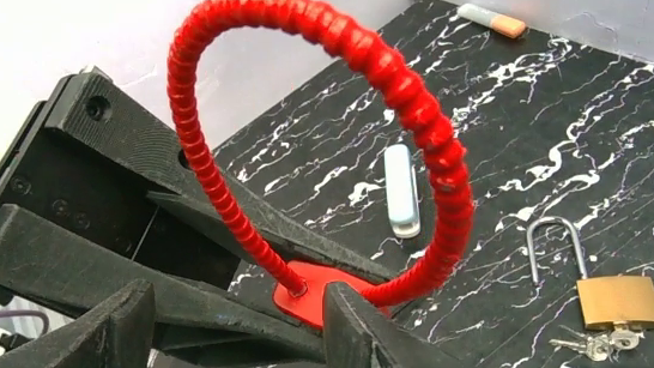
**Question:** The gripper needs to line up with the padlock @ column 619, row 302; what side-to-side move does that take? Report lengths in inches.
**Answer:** right 12.3 inches

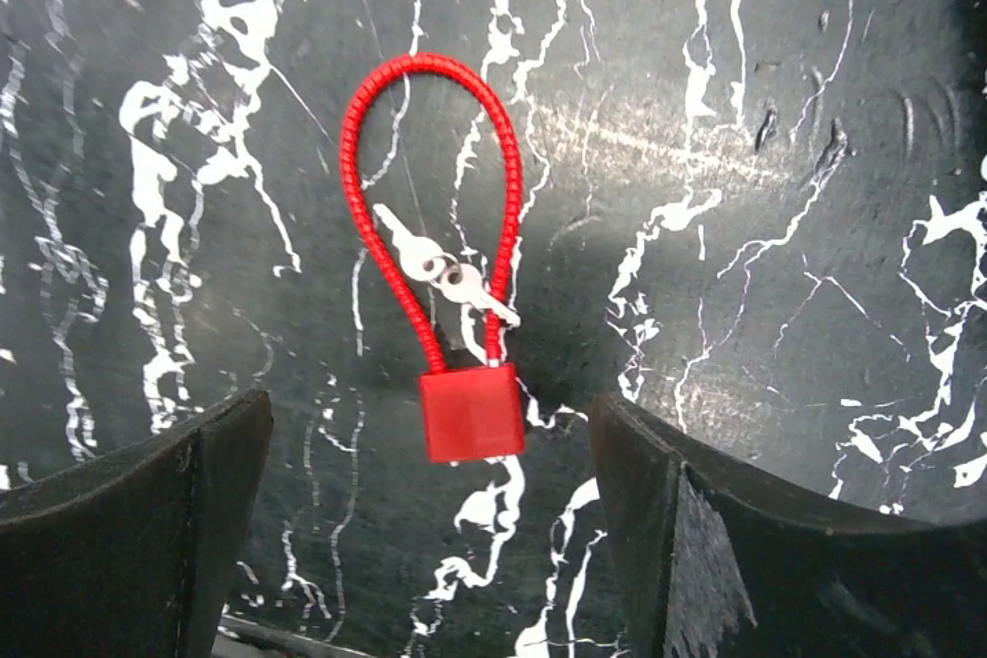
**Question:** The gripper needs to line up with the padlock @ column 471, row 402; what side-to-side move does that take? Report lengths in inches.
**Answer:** right 0.5 inches

